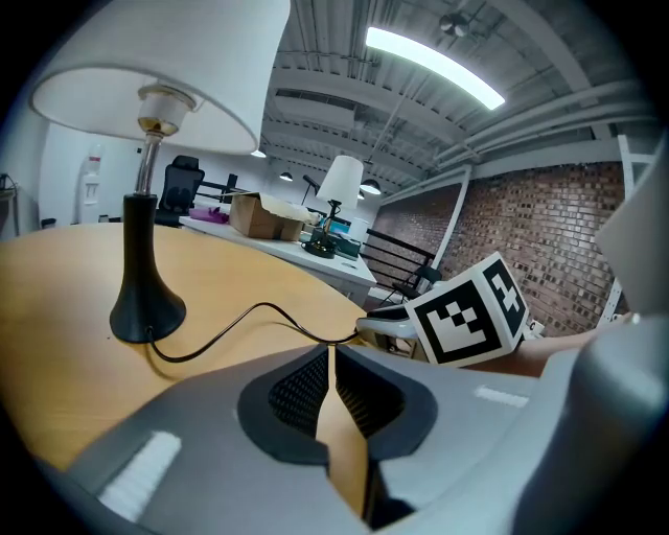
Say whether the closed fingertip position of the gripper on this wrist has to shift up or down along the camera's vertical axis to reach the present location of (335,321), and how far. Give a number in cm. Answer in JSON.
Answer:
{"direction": "down", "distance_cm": 4.0}

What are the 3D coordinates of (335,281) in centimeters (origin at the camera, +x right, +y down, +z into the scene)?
(0.5, 5.2, 53.8)

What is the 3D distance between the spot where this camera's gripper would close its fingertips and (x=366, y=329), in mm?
100

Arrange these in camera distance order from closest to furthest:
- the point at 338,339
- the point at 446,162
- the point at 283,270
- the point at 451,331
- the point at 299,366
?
1. the point at 299,366
2. the point at 451,331
3. the point at 338,339
4. the point at 283,270
5. the point at 446,162

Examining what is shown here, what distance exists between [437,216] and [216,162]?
5.480 meters

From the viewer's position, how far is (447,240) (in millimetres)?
2081

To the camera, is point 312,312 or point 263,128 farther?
point 263,128

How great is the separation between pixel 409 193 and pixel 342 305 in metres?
4.648

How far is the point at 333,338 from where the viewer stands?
21.8 cm

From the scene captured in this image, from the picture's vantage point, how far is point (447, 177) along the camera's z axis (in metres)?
2.358

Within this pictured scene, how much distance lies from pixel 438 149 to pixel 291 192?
406.1 cm

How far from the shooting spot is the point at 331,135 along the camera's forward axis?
3128 millimetres

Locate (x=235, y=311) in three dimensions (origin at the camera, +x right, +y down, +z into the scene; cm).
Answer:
(-13.6, 6.4, 19.5)

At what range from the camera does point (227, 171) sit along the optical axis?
11.927 ft

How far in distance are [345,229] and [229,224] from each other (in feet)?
3.048

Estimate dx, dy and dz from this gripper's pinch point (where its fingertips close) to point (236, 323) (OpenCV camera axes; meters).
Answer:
(-0.127, 0.017, 0.061)

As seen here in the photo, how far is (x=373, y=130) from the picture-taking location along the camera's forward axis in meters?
2.242

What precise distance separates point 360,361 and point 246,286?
255 millimetres

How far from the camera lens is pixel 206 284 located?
0.723 ft

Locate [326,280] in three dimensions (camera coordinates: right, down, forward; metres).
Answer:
(-0.024, 0.049, 0.539)

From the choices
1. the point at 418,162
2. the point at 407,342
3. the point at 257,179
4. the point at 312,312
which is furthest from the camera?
the point at 257,179

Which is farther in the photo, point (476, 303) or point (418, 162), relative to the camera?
point (418, 162)

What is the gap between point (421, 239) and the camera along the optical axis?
9.578ft

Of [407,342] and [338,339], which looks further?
[338,339]

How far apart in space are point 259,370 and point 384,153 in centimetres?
436.2

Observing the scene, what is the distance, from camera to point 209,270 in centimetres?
26.4

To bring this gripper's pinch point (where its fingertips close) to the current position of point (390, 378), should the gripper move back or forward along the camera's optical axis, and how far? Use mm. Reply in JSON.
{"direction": "back", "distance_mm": 46}
